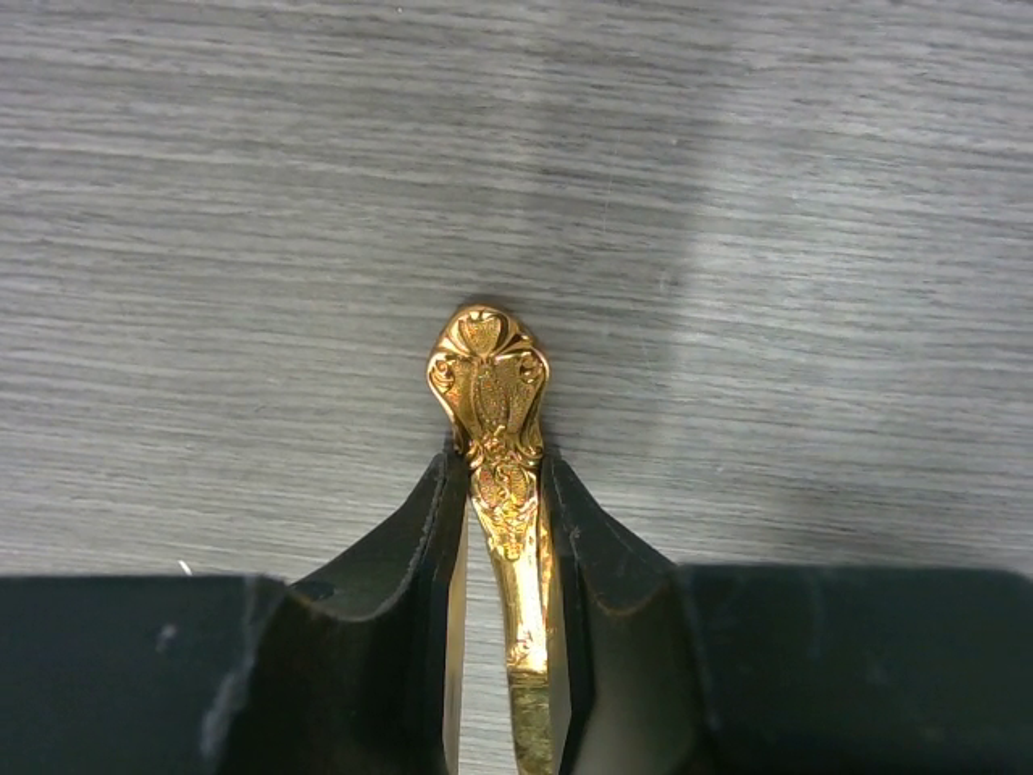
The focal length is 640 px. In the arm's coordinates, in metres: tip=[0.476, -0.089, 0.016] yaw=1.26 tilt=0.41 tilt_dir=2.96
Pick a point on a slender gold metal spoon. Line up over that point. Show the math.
Slender gold metal spoon: pixel (486, 367)
Where the gripper would land: (504, 463)
Error right in the image: about -0.003 m
Error up in the image: about 0.027 m
Image right, in the arm's axes = (cos(yaw), sin(yaw)) = (cos(1.26), sin(1.26)) = (0.306, 0.952)
Image up, in the arm's axes = (-sin(yaw), cos(yaw)) = (-0.952, 0.306)
Move = error right * image right + error up * image up = -0.003 * (0.306, 0.952) + 0.027 * (-0.952, 0.306) = (-0.027, 0.005) m
New position = tip + move = (0.476, -0.089) + (-0.027, 0.005) = (0.449, -0.084) m
Length of the move = sqrt((-0.027)^2 + 0.005^2) = 0.027 m
Lined up already (within 0.02 m)? 0.027 >= 0.02, so no
